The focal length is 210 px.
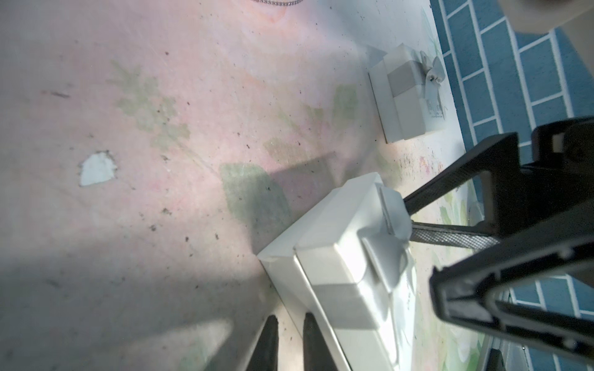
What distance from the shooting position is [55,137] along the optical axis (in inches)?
2.63

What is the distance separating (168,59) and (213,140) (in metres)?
0.036

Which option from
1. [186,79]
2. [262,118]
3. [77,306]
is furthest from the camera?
[262,118]

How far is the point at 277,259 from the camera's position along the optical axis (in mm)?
93

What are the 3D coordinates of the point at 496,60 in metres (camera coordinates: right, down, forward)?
(0.385, -0.243, 0.390)

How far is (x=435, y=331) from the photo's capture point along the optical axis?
0.214 metres

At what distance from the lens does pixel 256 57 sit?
0.395 ft

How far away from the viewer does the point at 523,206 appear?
10.2cm

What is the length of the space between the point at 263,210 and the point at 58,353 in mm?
81

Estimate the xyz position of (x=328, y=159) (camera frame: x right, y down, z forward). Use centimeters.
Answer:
(2.7, -2.5, 14.6)

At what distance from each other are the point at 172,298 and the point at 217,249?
0.075 feet

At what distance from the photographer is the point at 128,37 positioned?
0.083m

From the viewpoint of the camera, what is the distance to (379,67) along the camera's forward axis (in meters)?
0.192

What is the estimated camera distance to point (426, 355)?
19.5 centimetres

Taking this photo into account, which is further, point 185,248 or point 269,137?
point 269,137

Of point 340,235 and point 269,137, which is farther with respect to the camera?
point 269,137

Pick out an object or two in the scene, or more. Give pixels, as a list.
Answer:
- thin chain (269, 1)

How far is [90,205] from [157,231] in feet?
0.070
